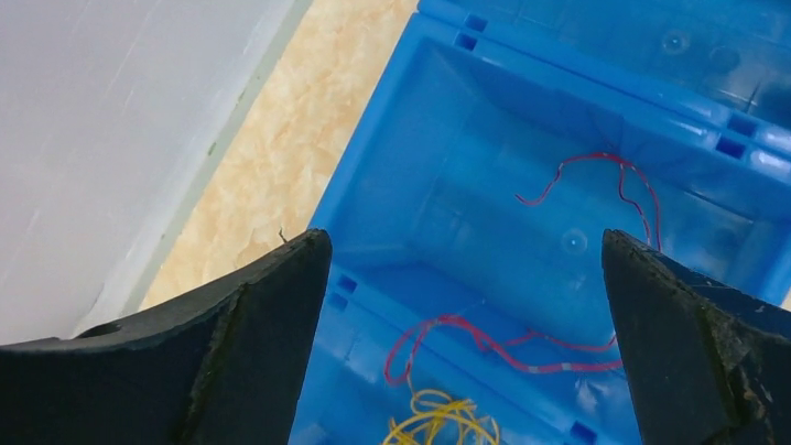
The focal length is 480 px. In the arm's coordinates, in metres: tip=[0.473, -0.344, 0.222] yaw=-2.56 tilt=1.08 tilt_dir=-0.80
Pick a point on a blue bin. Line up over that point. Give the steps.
Blue bin: pixel (743, 18)
Going straight down, the gripper lands at: (554, 255)
Error right in the image ≈ 0.128 m
Error up in the image ≈ 0.155 m
Image right, in the arm's axes = (cos(yaw), sin(yaw)) = (cos(-2.56), sin(-2.56)) = (-0.836, -0.549)
Image up, in the arm's axes = (-sin(yaw), cos(yaw)) = (0.549, -0.836)
Move = error right × image right + error up × image up = 0.128 × (-0.836, -0.549) + 0.155 × (0.549, -0.836) = (-0.022, -0.200) m
New position = tip + move = (0.473, -0.344) + (-0.022, -0.200) = (0.451, -0.544) m
Distance to move = √((-0.022)² + (-0.200)²) = 0.201 m
Lined up already (within 0.02 m)? 0.201 ≥ 0.02, so no
